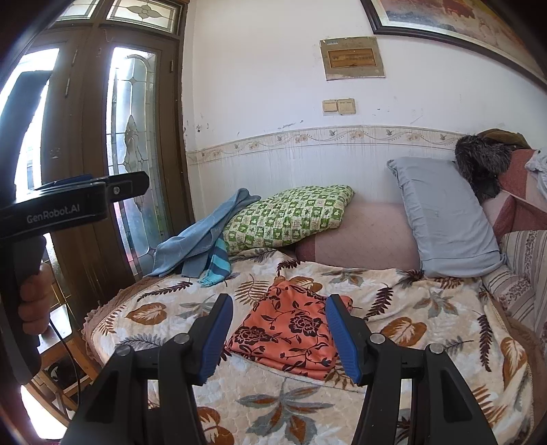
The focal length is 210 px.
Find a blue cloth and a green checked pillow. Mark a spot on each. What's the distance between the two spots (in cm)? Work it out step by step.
Blue cloth: at (219, 269), depth ~ 80.1 cm
Green checked pillow: at (280, 220), depth ~ 83.4 cm
Gap across the image ~ 30.9 cm
Depth gap = 83.4 - 80.1 = 3.3 cm
Straight-line distance = sqrt(gap across the image**2 + depth gap**2) = sqrt(30.9**2 + 3.3**2) = 31.1 cm
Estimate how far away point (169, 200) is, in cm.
124.8
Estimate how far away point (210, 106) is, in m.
1.196
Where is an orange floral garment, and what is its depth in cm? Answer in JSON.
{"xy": [283, 334], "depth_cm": 42.8}
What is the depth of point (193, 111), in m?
1.254
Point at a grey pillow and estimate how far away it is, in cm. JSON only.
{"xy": [453, 232], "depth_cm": 54.2}
